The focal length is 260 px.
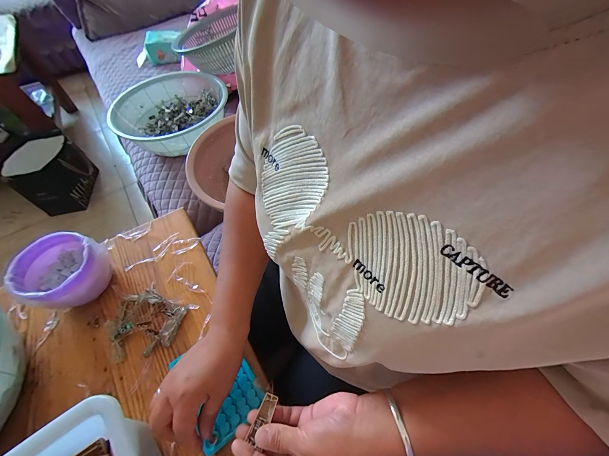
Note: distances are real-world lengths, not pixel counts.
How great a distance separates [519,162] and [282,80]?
6.80 inches

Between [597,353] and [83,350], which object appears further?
[83,350]

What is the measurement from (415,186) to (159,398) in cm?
35.5

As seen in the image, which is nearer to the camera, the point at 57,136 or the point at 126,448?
the point at 126,448

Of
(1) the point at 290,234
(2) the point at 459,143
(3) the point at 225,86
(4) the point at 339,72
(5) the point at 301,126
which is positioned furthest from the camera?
(3) the point at 225,86

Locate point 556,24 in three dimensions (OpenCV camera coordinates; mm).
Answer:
(99, -80, 101)

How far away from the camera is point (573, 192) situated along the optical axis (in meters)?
0.113

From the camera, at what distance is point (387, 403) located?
0.263 m

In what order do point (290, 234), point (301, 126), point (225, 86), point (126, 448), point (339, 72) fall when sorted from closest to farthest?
point (339, 72) < point (301, 126) < point (290, 234) < point (126, 448) < point (225, 86)

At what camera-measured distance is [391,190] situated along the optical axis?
0.162 metres

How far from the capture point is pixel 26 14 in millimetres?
1320

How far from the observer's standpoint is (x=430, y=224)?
0.155 meters

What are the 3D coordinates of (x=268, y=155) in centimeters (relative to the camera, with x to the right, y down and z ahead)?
(-3.4, -6.9, 24.5)

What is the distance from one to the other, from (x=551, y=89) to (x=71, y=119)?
2.152 metres

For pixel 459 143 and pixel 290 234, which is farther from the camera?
pixel 290 234

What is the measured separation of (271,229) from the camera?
0.837ft

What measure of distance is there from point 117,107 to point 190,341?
0.697 metres

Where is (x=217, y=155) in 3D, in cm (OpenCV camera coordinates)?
(-24.2, -20.0, 71.5)

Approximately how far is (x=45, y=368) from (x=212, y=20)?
39.15 inches

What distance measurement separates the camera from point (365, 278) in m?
0.196

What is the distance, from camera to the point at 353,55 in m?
0.159

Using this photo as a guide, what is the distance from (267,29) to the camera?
204 mm
